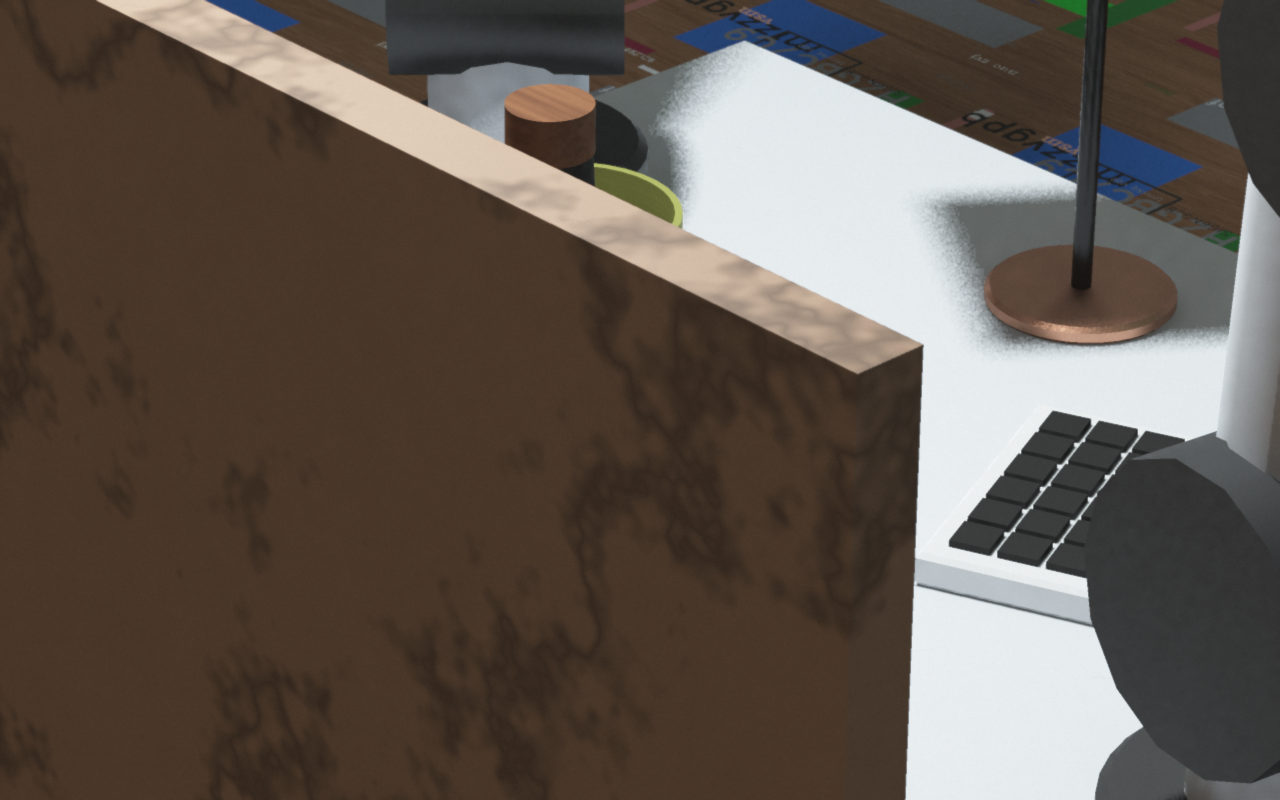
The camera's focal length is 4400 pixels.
### Could you estimate how far the point at [1061, 317] is from the camera?
A) 1.2 metres B) 1.8 metres
B

### Can you tell how far the point at [1208, 741] is from the camera?
A) 0.8 metres B) 2.3 metres C) 1.4 metres D) 0.5 metres
C

### distance from camera to the point at [1190, 587]?
A) 0.9 metres B) 2.0 metres C) 1.4 metres
C

### Tell me how far into the scene the point at [1137, 299] sits, measured from the camera.
A) 1.8 metres B) 2.6 metres C) 1.3 metres
A

### What is the true 3D distance from the point at [452, 54] to the point at [1137, 299]?
A) 0.3 metres B) 0.2 metres C) 0.1 metres
A

